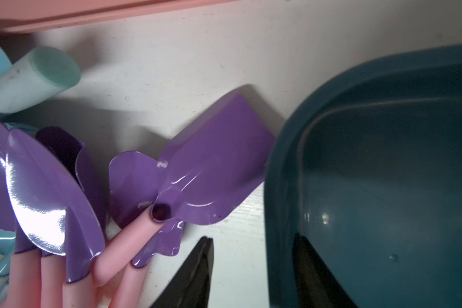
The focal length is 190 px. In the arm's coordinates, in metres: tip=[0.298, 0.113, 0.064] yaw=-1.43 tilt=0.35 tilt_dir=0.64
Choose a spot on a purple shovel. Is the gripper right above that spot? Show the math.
Purple shovel: at (210, 169)
Spot straight below the gripper: (264, 196)
Offset right in the image: about -0.035 m
Offset up in the image: about 0.026 m
Image right, in the arm's axes = (cos(yaw), sin(yaw)) = (cos(-1.43), sin(-1.43)) = (0.140, -0.990)
Image up, in the arm's axes = (-sin(yaw), cos(yaw)) = (0.990, 0.140)
Move = offset right * image right + offset up * image up = -0.035 * (0.140, -0.990) + 0.026 * (0.990, 0.140) = (0.021, 0.038) m
New position = tip + move = (0.298, 0.113) + (0.021, 0.038) = (0.319, 0.151) m
Length of the move = sqrt(0.021^2 + 0.038^2) = 0.043 m
Lined up (within 0.02 m)? 0.043 >= 0.02, so no
